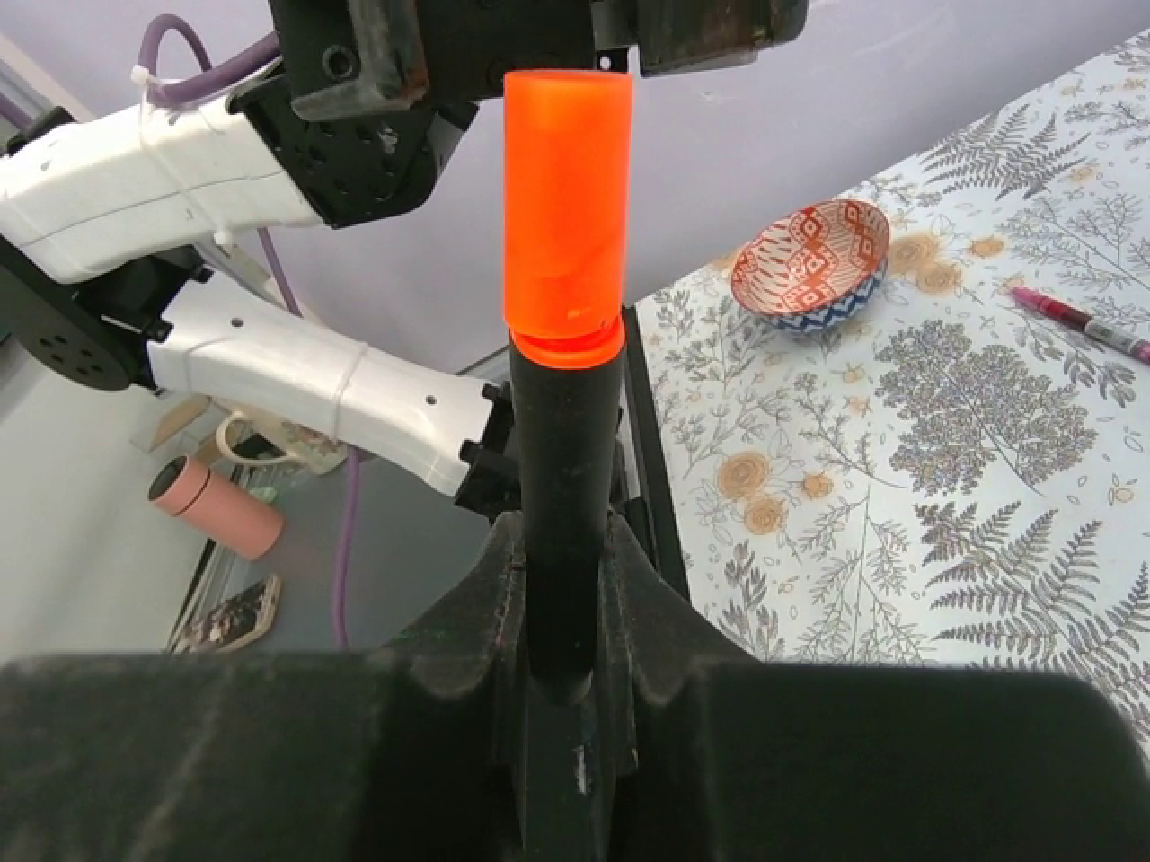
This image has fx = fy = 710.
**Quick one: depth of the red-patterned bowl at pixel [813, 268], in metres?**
0.56 metres

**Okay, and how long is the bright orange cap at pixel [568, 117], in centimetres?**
4 centimetres

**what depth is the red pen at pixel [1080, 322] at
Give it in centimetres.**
42 centimetres

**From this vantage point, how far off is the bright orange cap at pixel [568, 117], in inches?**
3 inches

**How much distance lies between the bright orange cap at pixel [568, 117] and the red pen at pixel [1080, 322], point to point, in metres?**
0.46 metres

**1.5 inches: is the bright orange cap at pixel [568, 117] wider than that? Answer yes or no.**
No

